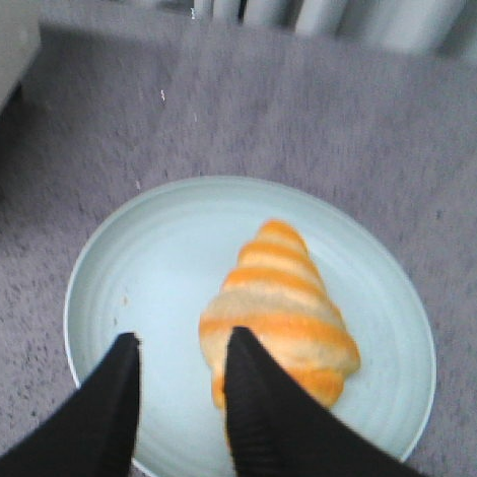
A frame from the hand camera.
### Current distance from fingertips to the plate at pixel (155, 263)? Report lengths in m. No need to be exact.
0.20m

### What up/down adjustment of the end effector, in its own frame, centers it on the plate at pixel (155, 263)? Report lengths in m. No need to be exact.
down by 0.06m

